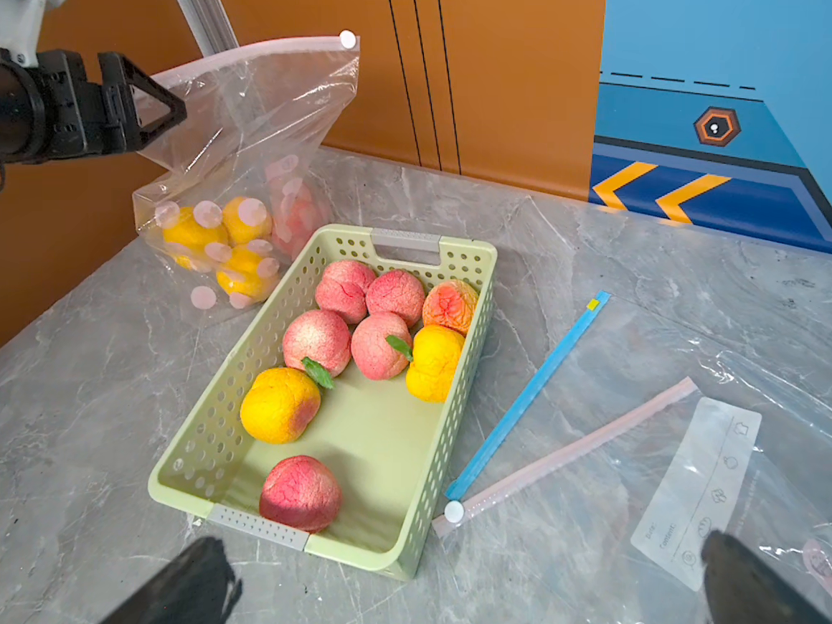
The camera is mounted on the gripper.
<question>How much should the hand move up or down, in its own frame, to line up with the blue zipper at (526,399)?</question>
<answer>Down: 209 mm</answer>
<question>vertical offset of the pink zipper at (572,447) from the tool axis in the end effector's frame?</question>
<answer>Down: 222 mm</answer>
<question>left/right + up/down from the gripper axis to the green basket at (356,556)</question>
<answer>Left: 71 mm, down: 195 mm</answer>
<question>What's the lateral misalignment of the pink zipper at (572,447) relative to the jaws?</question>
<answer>Right: 93 mm</answer>
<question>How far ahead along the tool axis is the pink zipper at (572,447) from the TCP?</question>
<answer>About 263 mm</answer>
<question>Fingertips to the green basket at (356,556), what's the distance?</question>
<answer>About 252 mm</answer>
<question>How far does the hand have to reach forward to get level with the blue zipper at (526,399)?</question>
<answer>About 308 mm</answer>
